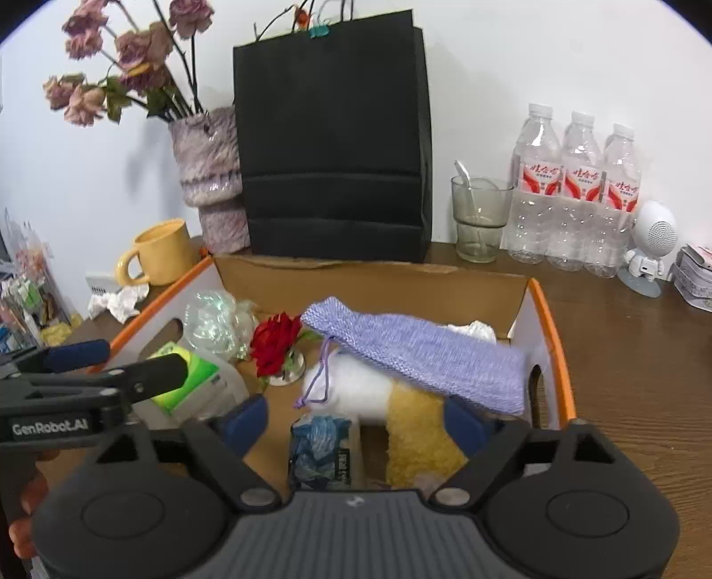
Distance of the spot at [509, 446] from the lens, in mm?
It's about 74mm away.

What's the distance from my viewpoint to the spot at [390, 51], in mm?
Depth: 266mm.

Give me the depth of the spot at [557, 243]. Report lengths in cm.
I'd estimate 40.0cm.

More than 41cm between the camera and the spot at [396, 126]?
No

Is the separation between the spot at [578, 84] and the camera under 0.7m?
Yes

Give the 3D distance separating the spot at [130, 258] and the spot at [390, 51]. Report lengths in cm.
Around 44.8cm.

